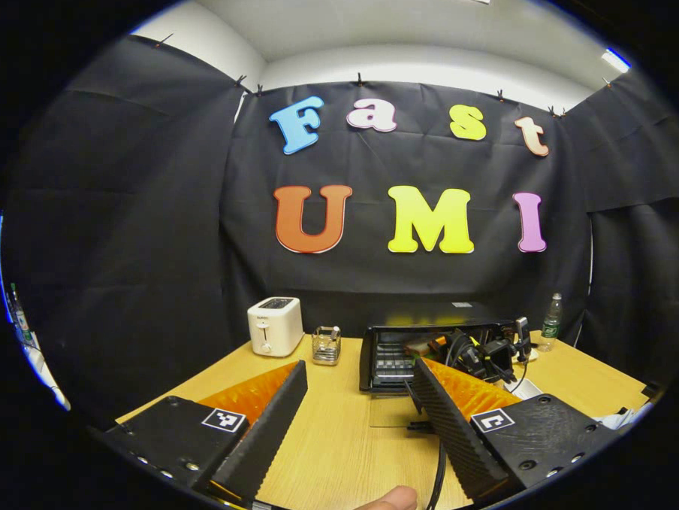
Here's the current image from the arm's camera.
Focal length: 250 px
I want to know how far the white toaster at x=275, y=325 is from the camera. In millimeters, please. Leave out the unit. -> 626
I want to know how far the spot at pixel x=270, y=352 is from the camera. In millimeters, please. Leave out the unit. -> 625
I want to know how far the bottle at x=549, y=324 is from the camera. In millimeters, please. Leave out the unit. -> 498
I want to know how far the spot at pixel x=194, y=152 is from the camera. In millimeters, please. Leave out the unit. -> 746
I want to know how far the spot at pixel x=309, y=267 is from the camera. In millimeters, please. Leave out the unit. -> 925
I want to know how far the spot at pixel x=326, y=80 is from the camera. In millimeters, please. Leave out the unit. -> 996
